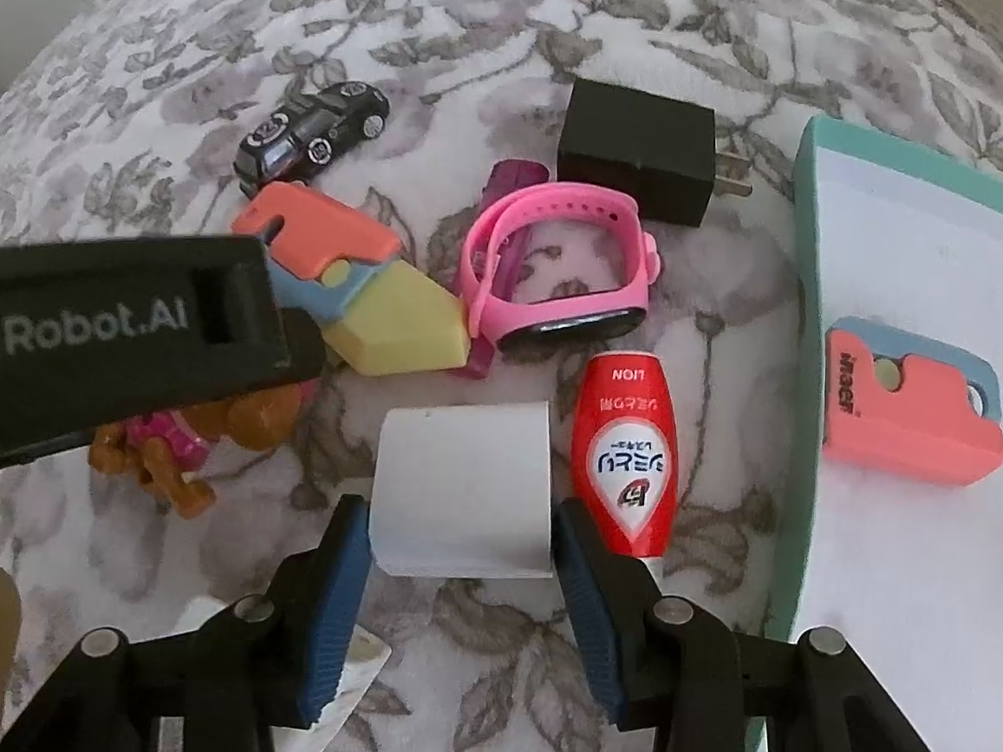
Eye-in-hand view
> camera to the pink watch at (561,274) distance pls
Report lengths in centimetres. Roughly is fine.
17 cm.
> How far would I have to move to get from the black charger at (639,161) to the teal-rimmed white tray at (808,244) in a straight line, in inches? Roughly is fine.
2 in.
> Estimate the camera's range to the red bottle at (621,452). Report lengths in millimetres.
124 mm.
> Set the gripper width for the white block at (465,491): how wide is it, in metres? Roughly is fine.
0.04 m.
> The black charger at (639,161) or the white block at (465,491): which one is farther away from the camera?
The black charger.
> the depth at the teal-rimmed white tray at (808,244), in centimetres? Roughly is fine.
13 cm.
